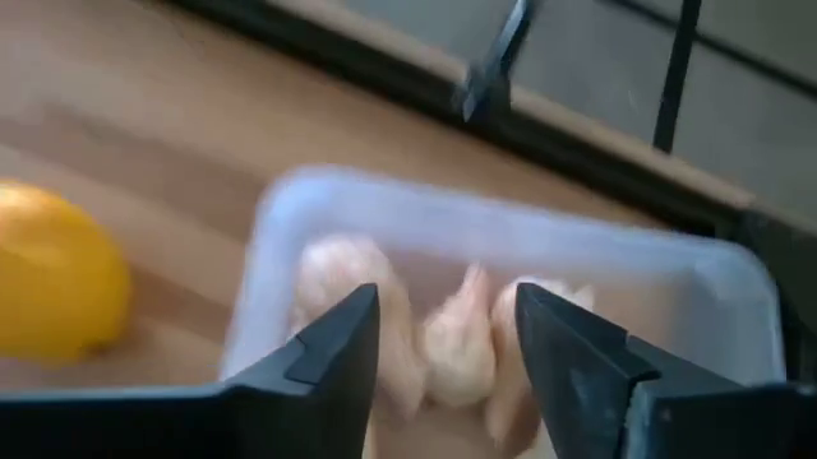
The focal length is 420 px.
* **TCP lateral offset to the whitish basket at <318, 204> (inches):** left 1.7
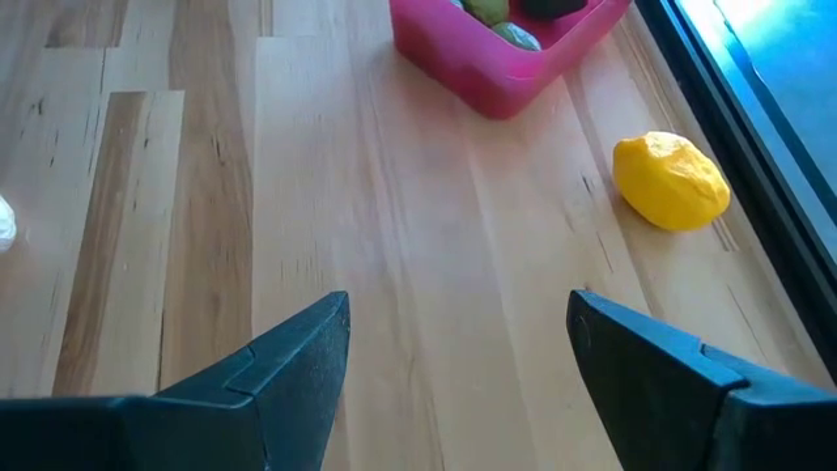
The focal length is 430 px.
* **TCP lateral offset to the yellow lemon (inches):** right 5.0
